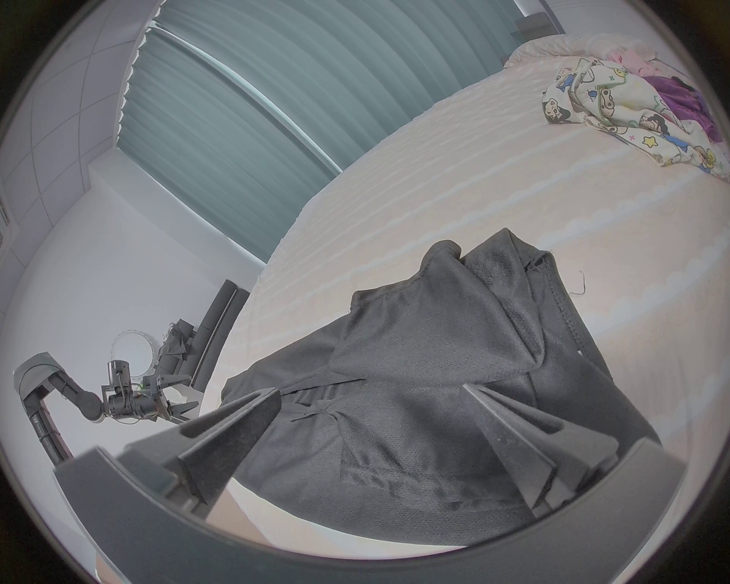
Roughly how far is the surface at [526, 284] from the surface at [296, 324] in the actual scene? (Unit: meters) Roughly 0.334 m in a straight line.
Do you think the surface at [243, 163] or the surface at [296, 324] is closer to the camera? Pretty sure it's the surface at [296, 324].
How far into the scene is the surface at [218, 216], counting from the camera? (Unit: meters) Looks like 1.808 m.
